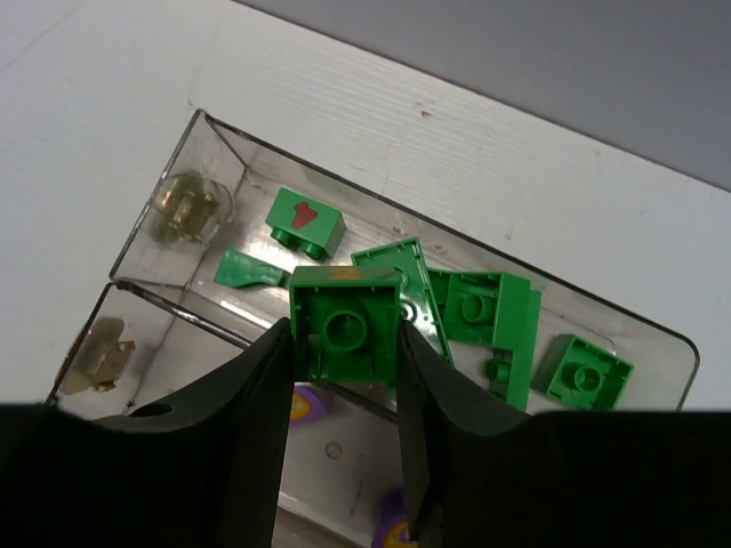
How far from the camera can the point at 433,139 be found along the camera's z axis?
0.248 meters

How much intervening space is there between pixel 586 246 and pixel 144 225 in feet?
0.715

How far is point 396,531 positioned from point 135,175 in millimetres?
230

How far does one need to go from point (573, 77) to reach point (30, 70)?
30.8cm

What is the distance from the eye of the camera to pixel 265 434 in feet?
0.324

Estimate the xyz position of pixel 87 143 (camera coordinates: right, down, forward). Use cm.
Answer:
(-15.9, -7.9, 25.3)

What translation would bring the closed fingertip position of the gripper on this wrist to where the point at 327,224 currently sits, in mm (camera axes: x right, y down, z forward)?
(-12, -43, 61)

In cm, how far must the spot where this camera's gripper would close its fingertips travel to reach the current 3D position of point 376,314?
1.5

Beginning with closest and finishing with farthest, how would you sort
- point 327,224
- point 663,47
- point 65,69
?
point 327,224 < point 663,47 < point 65,69

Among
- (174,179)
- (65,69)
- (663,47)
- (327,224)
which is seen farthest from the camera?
(65,69)

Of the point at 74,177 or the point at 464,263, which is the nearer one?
the point at 464,263

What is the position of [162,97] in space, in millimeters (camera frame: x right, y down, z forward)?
(-117, -105, 254)

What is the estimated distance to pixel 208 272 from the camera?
245mm

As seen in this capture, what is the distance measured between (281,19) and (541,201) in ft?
0.595

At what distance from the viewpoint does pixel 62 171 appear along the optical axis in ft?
0.827

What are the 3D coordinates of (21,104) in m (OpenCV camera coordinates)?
(-0.200, -0.102, 0.257)

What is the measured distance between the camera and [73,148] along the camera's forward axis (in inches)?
9.97

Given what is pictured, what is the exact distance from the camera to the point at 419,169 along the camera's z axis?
0.809 ft

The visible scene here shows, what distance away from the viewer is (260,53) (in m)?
0.255

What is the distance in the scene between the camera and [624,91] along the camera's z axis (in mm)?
235

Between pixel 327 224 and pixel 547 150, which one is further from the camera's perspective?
pixel 547 150

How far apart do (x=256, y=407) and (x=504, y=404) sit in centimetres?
4.8

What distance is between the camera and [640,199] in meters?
0.242

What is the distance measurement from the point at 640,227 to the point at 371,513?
8.22 inches

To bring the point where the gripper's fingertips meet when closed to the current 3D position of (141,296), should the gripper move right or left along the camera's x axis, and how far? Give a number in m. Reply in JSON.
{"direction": "left", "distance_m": 0.086}

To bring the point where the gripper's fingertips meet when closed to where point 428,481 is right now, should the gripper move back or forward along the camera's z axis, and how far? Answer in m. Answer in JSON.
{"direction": "back", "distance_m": 0.078}

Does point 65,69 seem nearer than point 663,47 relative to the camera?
No
